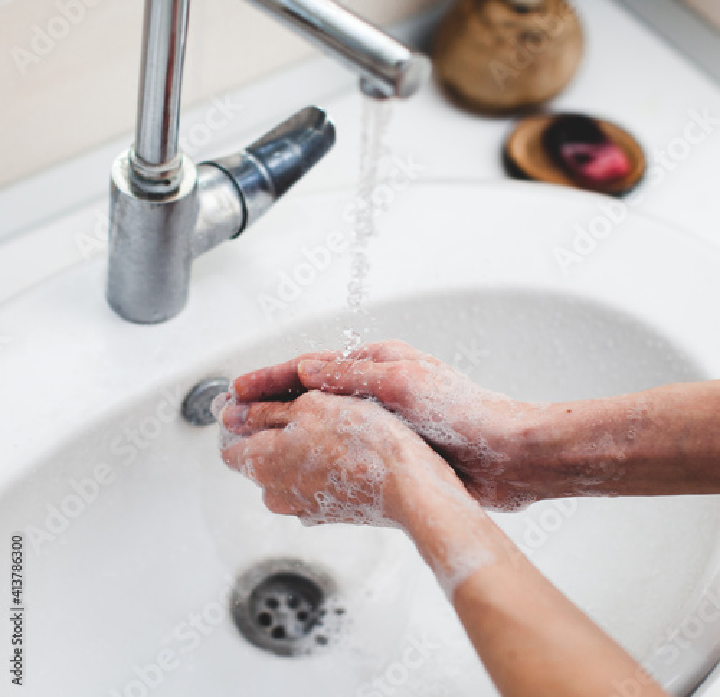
Camera distance of the soap dish seen at (x=575, y=153)?
(A) 1048 millimeters (B) 664 millimeters
A
Camera distance of the drain strainer seen at (x=287, y=606)?
(A) 507 millimeters (B) 901 millimeters
B
Camera distance of pixel (x=437, y=209)?
(A) 503 millimeters (B) 265 millimeters (C) 956 millimeters (D) 1817 millimeters
C
Camera distance of pixel (x=113, y=491)?
(A) 872 millimeters (B) 397 millimeters
A
Camera distance of pixel (x=452, y=136)?
(A) 1064 millimeters (B) 600 millimeters
A
